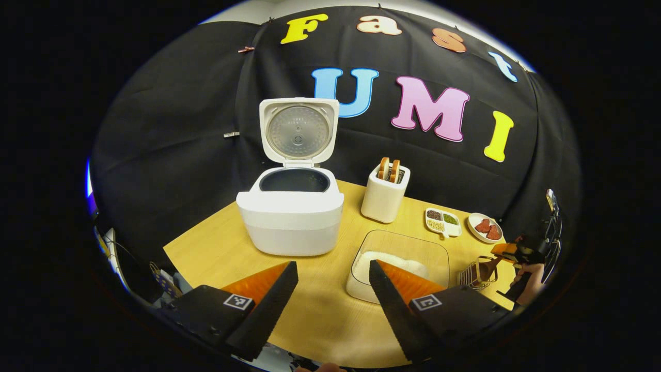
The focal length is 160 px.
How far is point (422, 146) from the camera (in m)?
0.645
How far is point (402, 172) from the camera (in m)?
0.558
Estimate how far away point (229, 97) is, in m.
0.694
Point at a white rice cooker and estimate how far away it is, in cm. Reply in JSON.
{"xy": [292, 212], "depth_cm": 29.0}
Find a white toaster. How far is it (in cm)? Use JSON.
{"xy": [384, 194], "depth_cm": 48.1}
